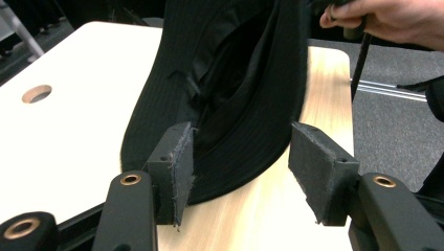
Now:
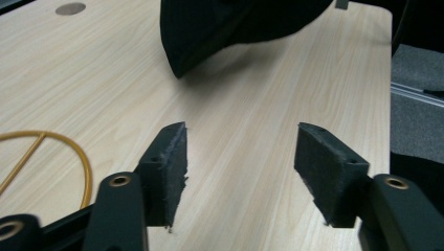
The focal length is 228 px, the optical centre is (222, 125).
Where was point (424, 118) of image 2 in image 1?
[401, 114]
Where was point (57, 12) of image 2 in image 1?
[23, 98]
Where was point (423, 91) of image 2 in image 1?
[396, 86]
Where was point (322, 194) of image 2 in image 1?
on the gripper
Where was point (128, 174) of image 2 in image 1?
on the gripper
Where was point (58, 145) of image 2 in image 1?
out of view
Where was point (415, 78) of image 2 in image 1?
[387, 74]
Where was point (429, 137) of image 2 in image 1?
[408, 132]
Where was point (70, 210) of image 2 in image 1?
out of view
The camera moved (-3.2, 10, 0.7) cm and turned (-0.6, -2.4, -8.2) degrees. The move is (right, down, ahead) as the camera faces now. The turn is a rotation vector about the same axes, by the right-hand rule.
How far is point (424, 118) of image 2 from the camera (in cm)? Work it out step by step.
In image 1: (401, 114)
Lens distortion: small
With the camera's turn undone = (401, 114) rotated by (0.6, 2.4, 8.2) degrees = (417, 138)
Shift in y = 138 - 118 = 20 px
Pixels from centre = 138 - 125 = 13 px
Depth = (focal length * move down - pixels from centre * move ahead) / shift = (228 * 10 - 13 * 0.7) / 20 = (2280 - 9.1) / 20 = 2270.9 / 20 = 113.5 cm
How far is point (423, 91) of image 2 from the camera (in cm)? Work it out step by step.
In image 1: (396, 86)
Lens distortion: small
With the camera's turn undone = (396, 86) rotated by (0.6, 2.4, 8.2) degrees = (416, 109)
Shift in y = 109 - 91 = 18 px
Pixels from centre = 109 - 125 = -16 px
Depth = (focal length * move down - pixels from centre * move ahead) / shift = (228 * 10 - (-16) * 0.7) / 18 = (2280 - (-11.2)) / 18 = 2291.2 / 18 = 127.3 cm
